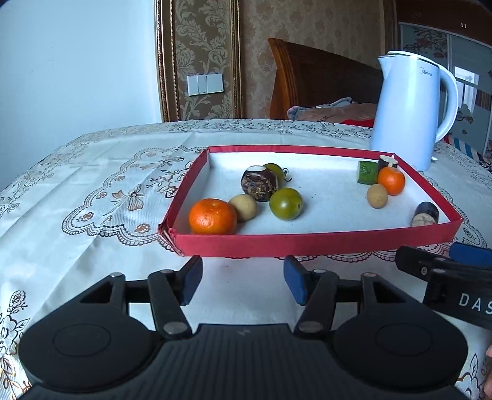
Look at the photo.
If the screen darkens row by row starting at the top, which of the green fruit @ (286, 204) or the white electric kettle goes dark first?
Options: the white electric kettle | the green fruit
the white electric kettle
In a swap of the white electric kettle and the green fruit @ (286, 204), is the green fruit @ (286, 204)'s trip across the image toward the left or right?
Options: right | left
right
Someone behind the camera is looking at the white electric kettle. Which way should they turn their head to see the tan longan, right or left?
Options: right | left
left
